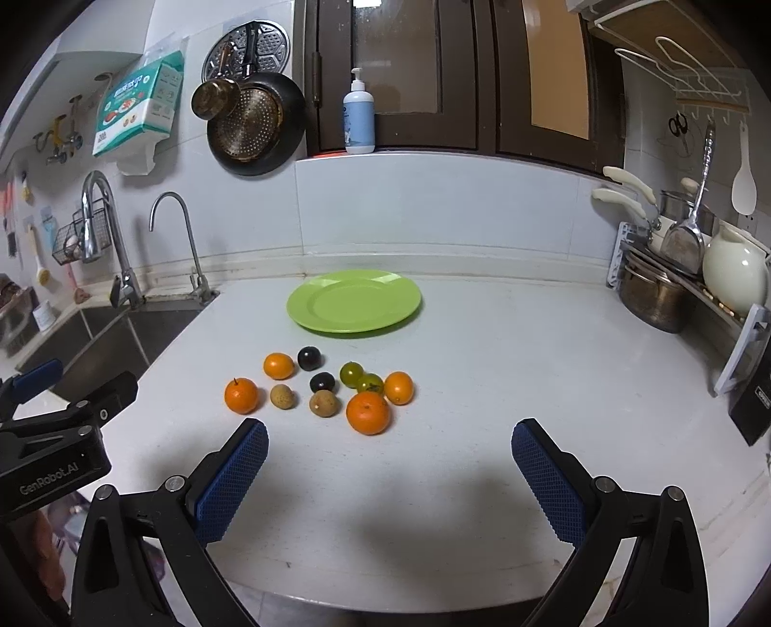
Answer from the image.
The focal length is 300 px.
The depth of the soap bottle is forty-three centimetres.
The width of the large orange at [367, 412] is four centimetres.
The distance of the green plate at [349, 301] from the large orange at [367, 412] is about twenty-seven centimetres.
